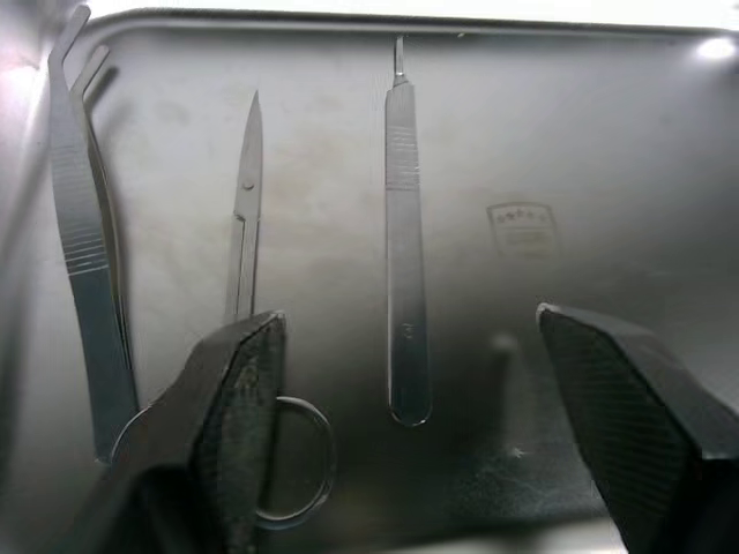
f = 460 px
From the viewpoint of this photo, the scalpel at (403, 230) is 0.122 m away.
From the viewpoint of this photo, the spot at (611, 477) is 0.075 m away.
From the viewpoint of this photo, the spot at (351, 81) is 0.151 m away.
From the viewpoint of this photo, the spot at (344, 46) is 0.160 m away.
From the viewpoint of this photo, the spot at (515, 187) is 0.133 m away.
